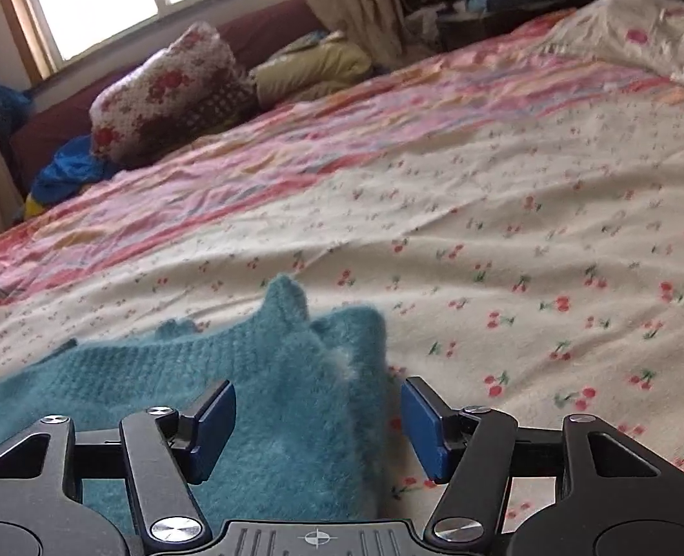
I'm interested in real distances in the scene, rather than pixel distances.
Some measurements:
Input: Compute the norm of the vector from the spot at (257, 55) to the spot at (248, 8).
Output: 0.4 m
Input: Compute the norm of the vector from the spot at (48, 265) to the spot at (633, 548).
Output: 0.8 m
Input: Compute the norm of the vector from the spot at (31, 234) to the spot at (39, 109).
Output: 1.5 m
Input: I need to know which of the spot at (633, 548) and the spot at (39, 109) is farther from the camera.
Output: The spot at (39, 109)
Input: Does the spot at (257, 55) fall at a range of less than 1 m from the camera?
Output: Nope
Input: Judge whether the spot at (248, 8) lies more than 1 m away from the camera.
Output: Yep
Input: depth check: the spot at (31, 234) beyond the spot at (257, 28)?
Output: Nope
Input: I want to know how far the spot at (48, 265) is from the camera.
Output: 0.6 m
